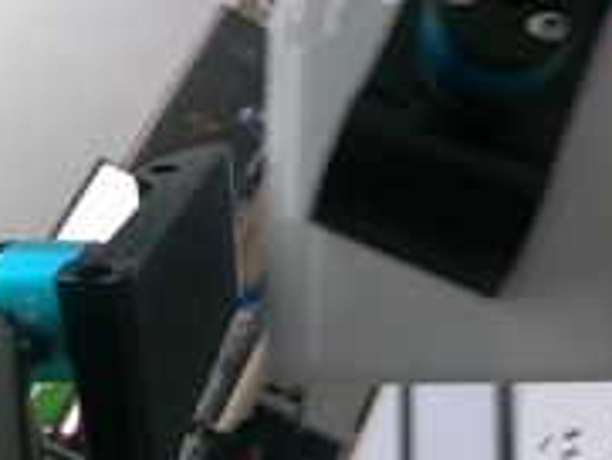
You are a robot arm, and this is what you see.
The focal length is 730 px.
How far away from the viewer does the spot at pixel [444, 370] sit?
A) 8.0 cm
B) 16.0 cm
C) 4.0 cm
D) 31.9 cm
A

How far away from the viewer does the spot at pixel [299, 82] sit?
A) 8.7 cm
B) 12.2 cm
A

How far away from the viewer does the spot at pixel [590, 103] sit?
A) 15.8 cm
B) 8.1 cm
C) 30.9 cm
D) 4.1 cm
B

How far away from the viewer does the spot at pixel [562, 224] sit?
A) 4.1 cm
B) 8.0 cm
B

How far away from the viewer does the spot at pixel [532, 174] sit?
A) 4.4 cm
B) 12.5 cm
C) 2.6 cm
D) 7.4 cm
D

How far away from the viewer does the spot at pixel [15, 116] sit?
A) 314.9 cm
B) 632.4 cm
A

